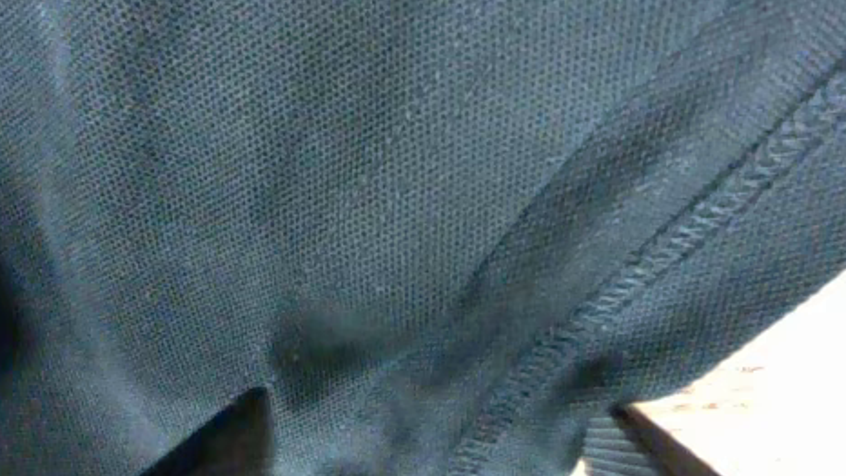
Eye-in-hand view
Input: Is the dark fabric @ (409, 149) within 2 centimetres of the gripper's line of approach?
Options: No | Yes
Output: No
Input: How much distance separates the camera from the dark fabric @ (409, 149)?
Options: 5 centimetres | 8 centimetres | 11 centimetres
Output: 8 centimetres
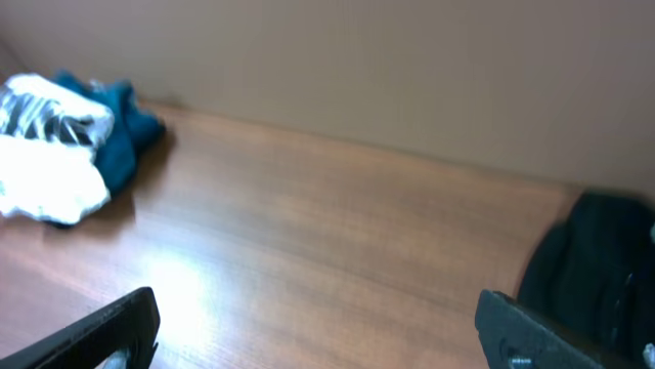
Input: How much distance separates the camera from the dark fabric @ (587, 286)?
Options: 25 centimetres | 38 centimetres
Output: 38 centimetres
